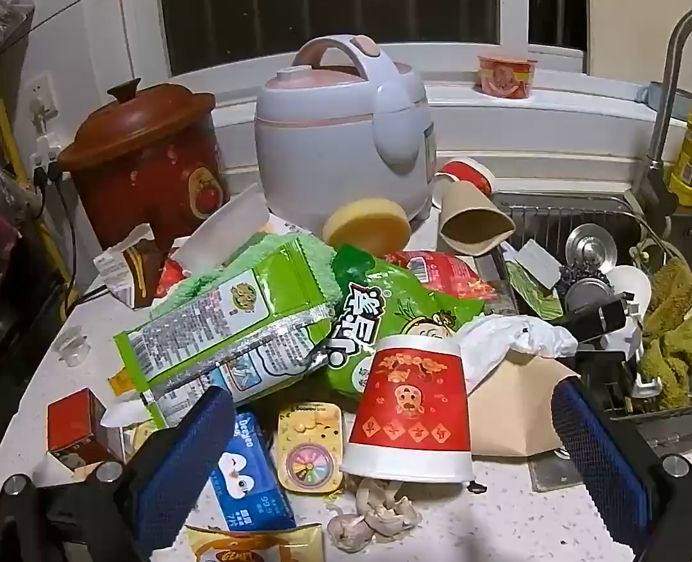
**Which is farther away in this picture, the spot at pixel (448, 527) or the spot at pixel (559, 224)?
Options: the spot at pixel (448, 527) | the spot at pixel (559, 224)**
the spot at pixel (559, 224)

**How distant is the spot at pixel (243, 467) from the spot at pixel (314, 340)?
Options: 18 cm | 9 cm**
9 cm

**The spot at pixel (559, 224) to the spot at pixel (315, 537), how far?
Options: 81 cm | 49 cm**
49 cm

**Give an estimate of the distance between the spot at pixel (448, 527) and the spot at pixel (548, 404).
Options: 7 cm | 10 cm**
10 cm

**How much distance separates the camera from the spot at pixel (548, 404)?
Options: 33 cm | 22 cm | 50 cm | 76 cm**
22 cm

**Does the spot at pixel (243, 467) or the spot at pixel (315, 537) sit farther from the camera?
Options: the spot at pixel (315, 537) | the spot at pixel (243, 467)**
the spot at pixel (243, 467)

